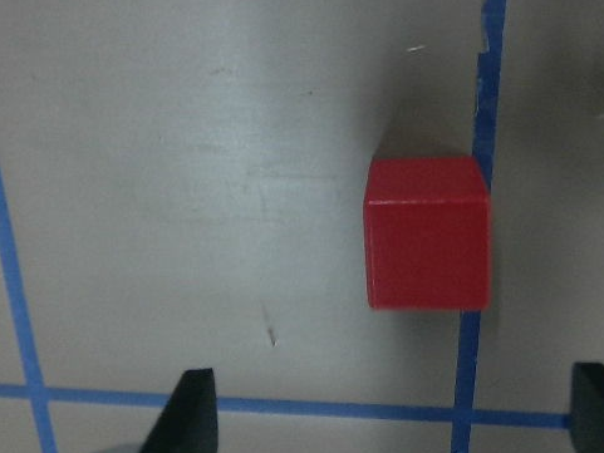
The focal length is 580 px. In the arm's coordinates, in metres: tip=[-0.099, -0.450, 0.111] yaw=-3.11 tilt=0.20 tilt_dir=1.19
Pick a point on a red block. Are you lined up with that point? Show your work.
Red block: pixel (428, 205)
Spot straight below the gripper: (390, 265)
Offset right in the picture ~ 0.015 m
Offset up in the picture ~ 0.024 m
Picture right, in the arm's axes = (cos(yaw), sin(yaw)) = (cos(-3.11), sin(-3.11)) = (-1.000, -0.032)
Picture up, in the arm's axes = (-sin(yaw), cos(yaw)) = (0.032, -1.000)
Move = offset right * picture right + offset up * picture up = 0.015 * (-1.000, -0.032) + 0.024 * (0.032, -1.000) = (-0.014, -0.024) m
New position = tip + move = (-0.099, -0.450) + (-0.014, -0.024) = (-0.113, -0.474) m
Length of the move = sqrt((-0.014)**2 + (-0.024)**2) = 0.028 m
Lined up (within 0.02 m)? 0.028 >= 0.02, so no
